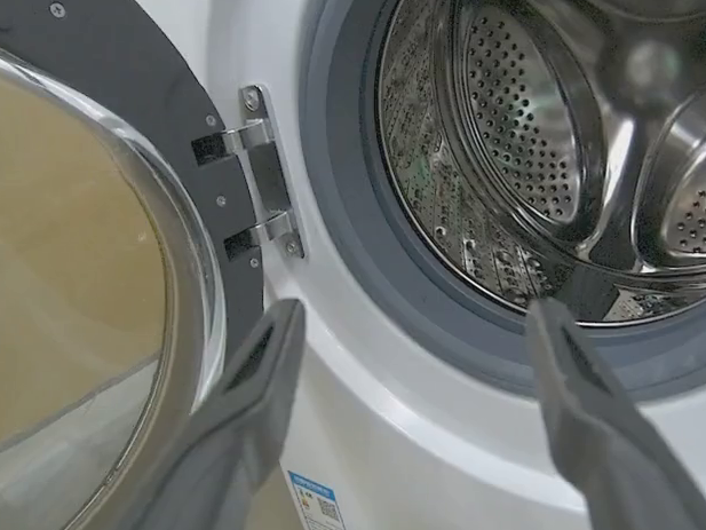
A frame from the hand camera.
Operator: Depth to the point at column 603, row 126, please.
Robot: 64.0 centimeters.
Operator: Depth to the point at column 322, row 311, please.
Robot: 49.8 centimeters.
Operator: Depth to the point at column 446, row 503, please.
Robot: 47.3 centimeters.
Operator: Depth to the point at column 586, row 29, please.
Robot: 61.0 centimeters.
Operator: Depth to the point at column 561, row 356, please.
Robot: 9.1 centimeters.
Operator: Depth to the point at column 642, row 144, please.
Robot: 62.2 centimeters.
